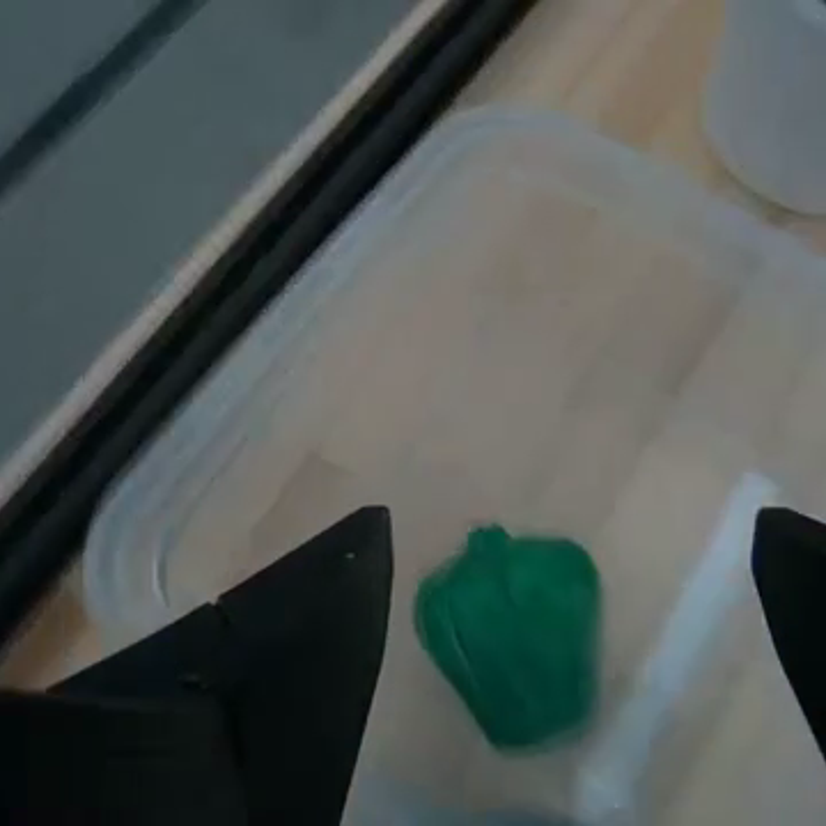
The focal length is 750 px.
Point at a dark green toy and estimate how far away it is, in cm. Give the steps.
Position in the image: (508, 609)
Edge pixels: (508, 533), (508, 749)
Apparent span = 749 - 533 = 216 px
Real span ~ 5.1 cm
Depth = focal length * real span / apparent span = 750 * 5.1 / 216 = 17.7 cm
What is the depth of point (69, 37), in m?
1.412
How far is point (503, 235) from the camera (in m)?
0.260
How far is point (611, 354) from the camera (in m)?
0.245
